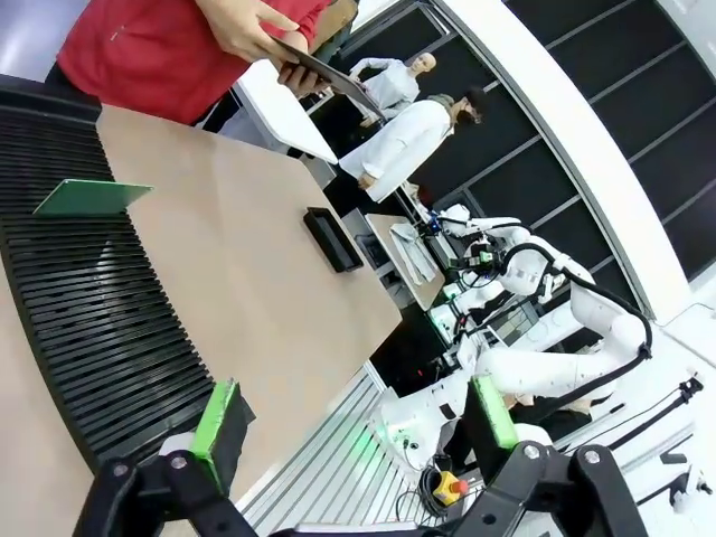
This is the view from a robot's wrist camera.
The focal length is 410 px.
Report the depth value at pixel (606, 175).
That's 4042 millimetres.
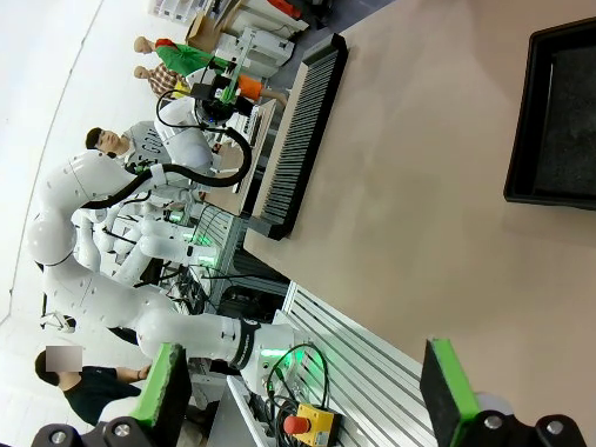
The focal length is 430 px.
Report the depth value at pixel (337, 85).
That's 900 millimetres.
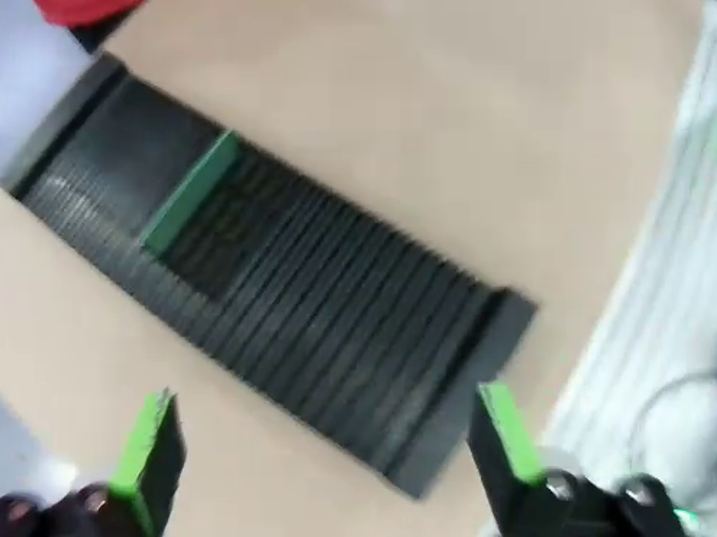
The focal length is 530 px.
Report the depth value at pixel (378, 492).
That's 395 millimetres.
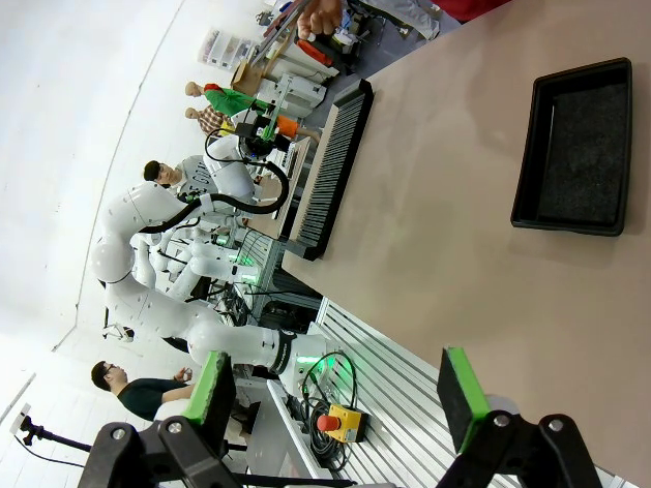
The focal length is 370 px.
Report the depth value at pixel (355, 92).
That's 914 millimetres.
